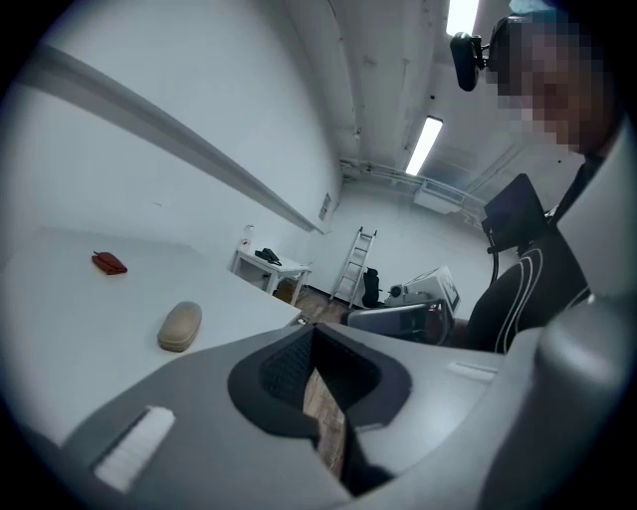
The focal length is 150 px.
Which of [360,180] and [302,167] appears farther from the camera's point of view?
[360,180]

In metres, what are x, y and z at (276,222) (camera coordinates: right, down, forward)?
(-0.577, -0.428, 2.016)

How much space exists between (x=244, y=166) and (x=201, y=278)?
0.956 m

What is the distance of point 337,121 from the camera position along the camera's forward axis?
2.001m

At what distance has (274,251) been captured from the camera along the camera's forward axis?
220.8 centimetres

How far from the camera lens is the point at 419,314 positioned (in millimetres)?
148

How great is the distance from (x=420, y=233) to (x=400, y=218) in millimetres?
658

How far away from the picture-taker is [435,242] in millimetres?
3360

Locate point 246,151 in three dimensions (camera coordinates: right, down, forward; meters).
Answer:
(-0.580, -0.825, 1.016)

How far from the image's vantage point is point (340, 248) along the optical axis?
382.9 centimetres

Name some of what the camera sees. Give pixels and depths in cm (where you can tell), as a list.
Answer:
- case (180, 326)
- ladder (355, 264): 361.0 cm

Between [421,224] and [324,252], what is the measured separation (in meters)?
2.699

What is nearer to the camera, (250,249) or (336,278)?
(250,249)

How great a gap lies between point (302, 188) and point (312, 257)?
1985mm

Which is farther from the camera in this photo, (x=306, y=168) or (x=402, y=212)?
(x=402, y=212)

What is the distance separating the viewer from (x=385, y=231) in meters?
3.665

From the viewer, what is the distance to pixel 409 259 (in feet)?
11.316

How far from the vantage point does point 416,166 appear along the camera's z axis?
6.729 ft
